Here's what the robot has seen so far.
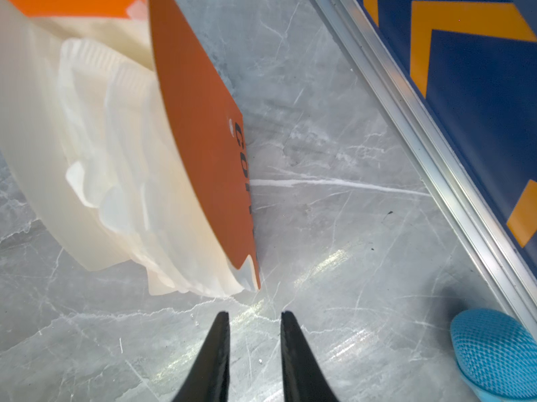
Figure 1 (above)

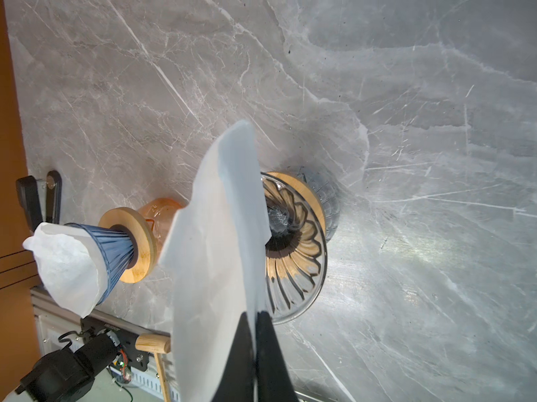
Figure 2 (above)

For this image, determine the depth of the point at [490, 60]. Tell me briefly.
23.2 centimetres or so.
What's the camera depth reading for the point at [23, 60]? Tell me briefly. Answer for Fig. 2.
The point at [23, 60] sits about 45.5 centimetres away.
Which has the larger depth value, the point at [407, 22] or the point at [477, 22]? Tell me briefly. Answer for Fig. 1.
The point at [407, 22] lies farther out.
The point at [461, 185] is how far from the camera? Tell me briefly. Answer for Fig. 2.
Depth: 25.7 centimetres.
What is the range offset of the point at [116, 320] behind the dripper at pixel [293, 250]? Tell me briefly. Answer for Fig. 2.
Depth difference is 28.5 centimetres.
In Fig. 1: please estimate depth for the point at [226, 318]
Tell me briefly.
8.9 centimetres.
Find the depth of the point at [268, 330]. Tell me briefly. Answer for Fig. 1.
I'd say 18.7 centimetres.
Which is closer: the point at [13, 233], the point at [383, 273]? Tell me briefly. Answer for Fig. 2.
The point at [383, 273] sits closer.
